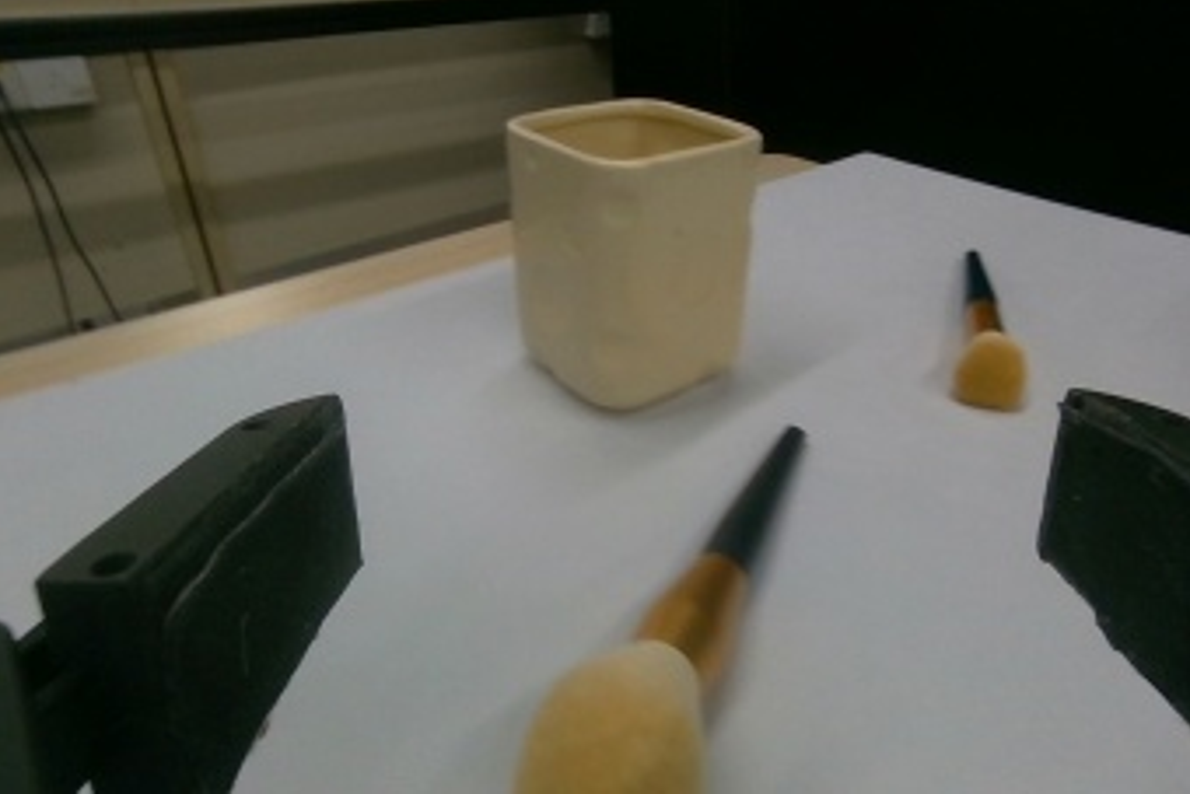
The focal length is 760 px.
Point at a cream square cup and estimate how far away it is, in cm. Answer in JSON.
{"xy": [631, 169], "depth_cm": 25.9}
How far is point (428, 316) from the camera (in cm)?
39.1
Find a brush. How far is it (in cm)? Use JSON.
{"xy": [614, 743], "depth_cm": 15.6}
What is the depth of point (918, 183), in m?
0.59
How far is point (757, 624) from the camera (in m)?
0.23
